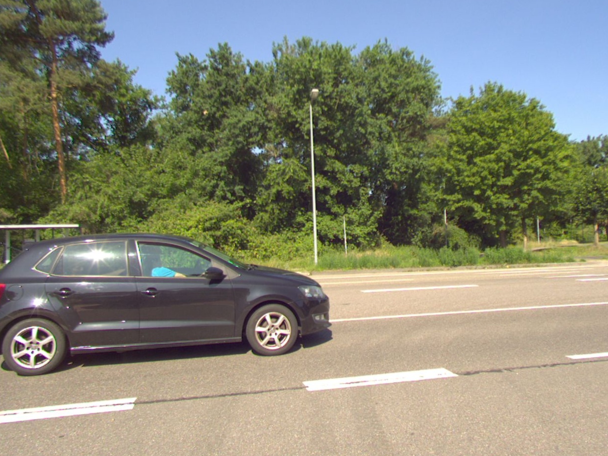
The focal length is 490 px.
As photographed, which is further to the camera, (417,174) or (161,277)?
(417,174)

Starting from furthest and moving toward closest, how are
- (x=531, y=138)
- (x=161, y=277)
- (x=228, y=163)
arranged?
(x=228, y=163), (x=531, y=138), (x=161, y=277)

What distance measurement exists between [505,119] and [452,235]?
1599cm

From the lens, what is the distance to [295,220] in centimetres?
3296

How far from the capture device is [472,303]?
9151mm

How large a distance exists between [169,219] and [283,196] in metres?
8.25

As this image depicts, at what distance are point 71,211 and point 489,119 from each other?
22.8 meters

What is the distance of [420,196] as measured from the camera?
40386mm

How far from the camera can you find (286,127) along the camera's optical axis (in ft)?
116

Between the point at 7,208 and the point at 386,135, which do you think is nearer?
the point at 7,208

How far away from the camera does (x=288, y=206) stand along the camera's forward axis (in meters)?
31.0

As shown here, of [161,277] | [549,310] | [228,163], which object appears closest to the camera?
[161,277]

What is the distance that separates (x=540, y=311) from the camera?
804 centimetres

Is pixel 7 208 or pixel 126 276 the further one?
pixel 7 208

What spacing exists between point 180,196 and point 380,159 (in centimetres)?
1373

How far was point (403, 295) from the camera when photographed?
10.4m

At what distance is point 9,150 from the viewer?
3564 cm

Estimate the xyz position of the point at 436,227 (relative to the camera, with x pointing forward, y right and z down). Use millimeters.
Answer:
(39679, 10703, -61)

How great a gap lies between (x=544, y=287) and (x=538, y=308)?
347 centimetres

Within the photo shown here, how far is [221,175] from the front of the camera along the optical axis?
3116cm

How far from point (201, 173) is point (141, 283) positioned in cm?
2289

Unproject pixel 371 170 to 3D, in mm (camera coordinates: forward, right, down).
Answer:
(33460, 4571, -3765)

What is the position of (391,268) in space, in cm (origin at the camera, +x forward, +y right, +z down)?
(2082, 370, 166)
